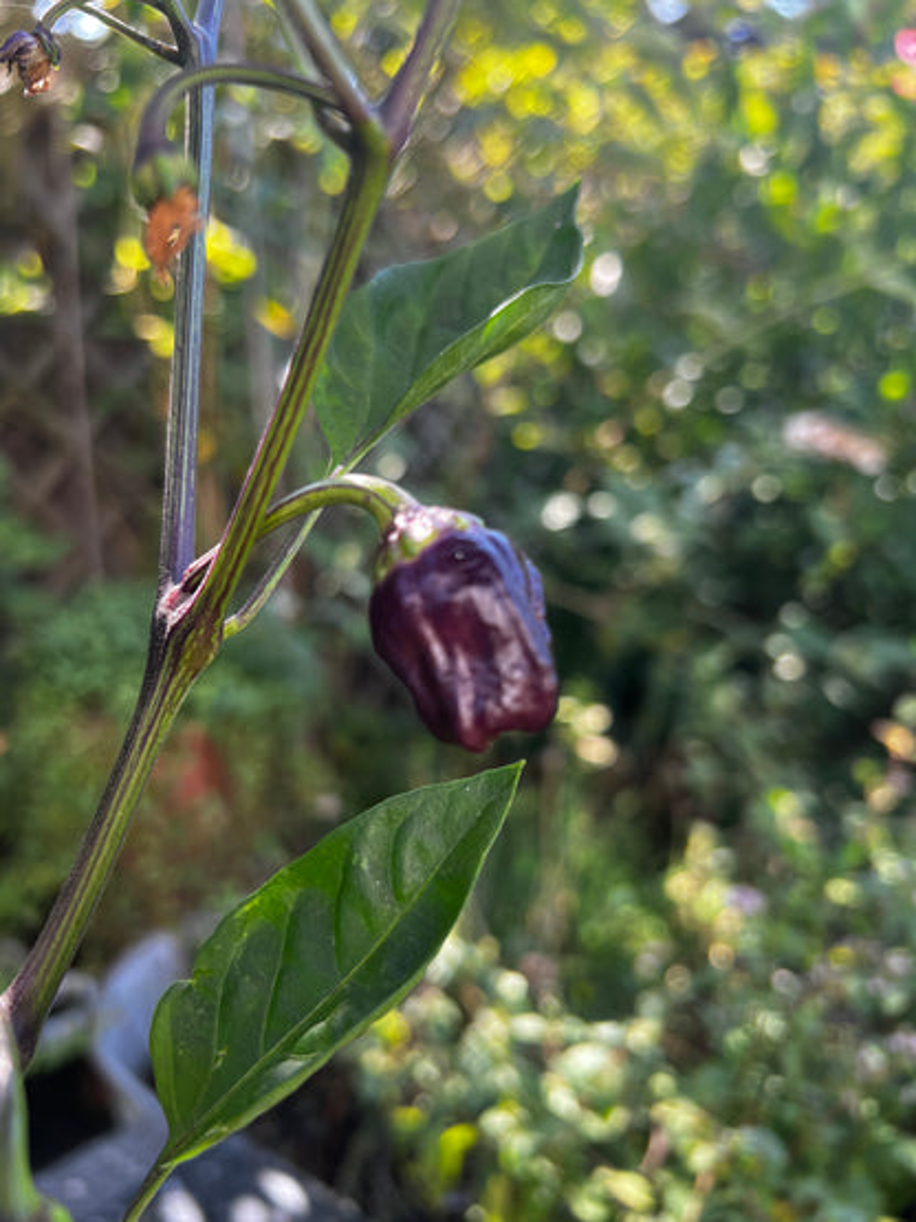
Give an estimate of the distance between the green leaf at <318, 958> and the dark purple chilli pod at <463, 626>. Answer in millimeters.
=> 56 mm
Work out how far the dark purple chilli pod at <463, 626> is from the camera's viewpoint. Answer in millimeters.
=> 257 mm
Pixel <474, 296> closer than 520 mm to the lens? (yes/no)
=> yes
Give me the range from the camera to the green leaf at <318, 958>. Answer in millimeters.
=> 255 mm
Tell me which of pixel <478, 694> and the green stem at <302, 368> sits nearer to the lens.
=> the green stem at <302, 368>
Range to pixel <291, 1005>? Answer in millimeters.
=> 256 mm
